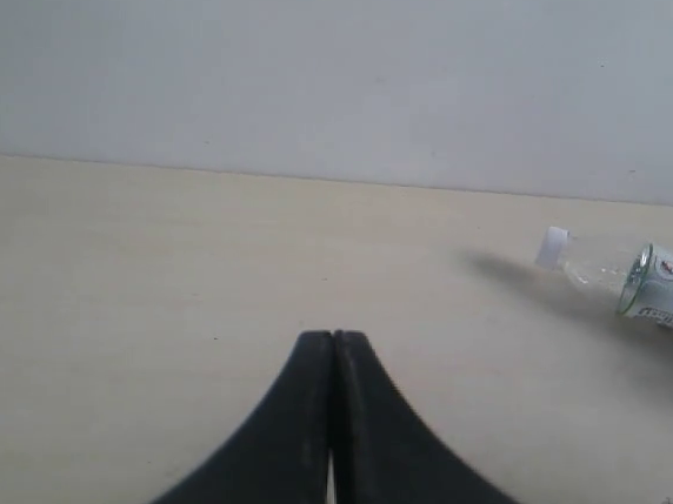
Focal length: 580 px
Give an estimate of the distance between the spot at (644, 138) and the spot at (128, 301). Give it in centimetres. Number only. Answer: 57.6
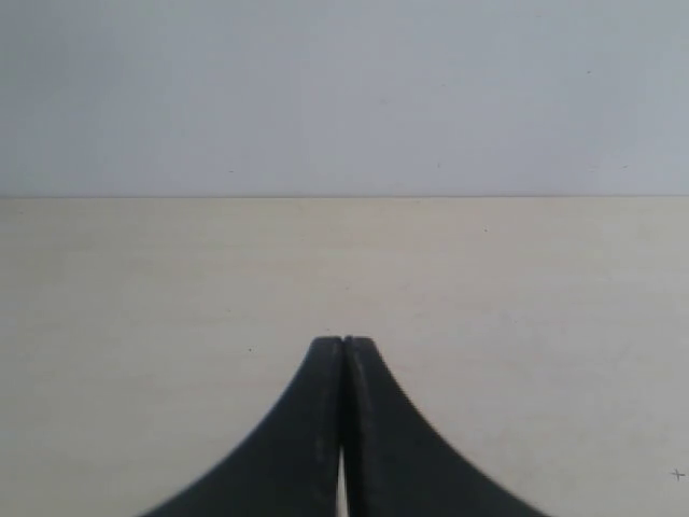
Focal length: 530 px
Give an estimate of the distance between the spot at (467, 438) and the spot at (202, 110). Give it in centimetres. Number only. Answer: 41.1
